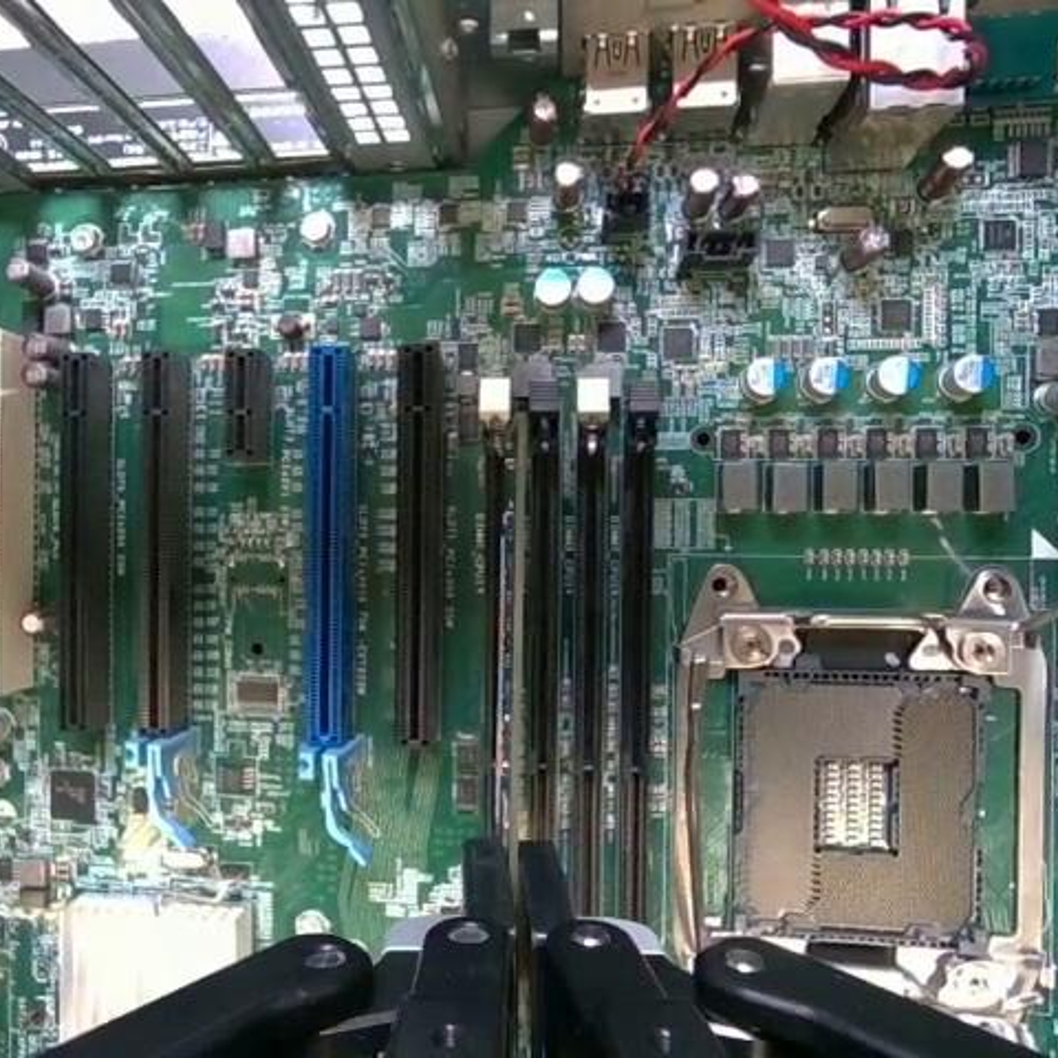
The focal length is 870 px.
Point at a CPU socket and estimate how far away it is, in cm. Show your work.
Location: (851, 794)
Edge pixels: (672, 800), (1044, 806)
Apparent span = √((1044 − 672)² + (806 − 800)²) = 372 px
True span ≈ 7.8 cm
Depth = focal length × true span ÷ apparent span = 870 × 7.8 ÷ 372 = 18.2 cm
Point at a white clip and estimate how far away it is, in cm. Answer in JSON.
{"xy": [494, 395], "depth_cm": 18.2}
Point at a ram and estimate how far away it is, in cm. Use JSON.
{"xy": [512, 660], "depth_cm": 19.3}
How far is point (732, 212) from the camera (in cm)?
18.9
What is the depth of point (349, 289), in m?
0.205
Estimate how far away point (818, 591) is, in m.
0.190
